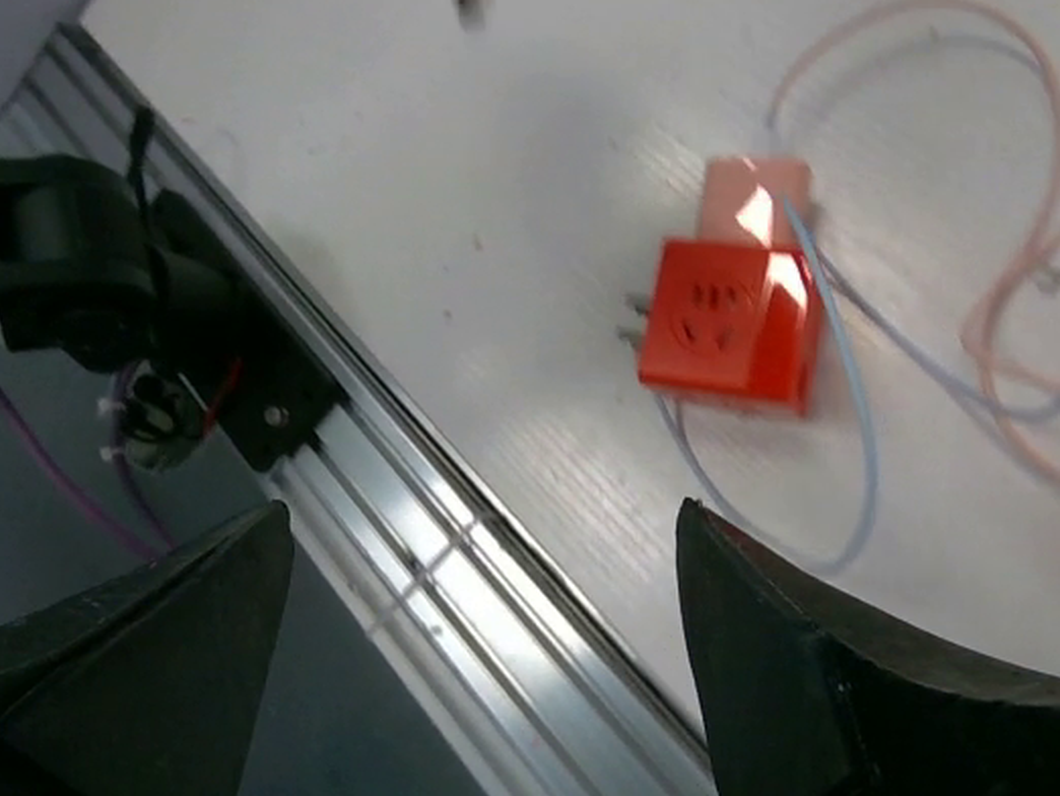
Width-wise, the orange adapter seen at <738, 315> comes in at 0.06 metres.
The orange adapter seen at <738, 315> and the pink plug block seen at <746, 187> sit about 0.06 metres from each other.
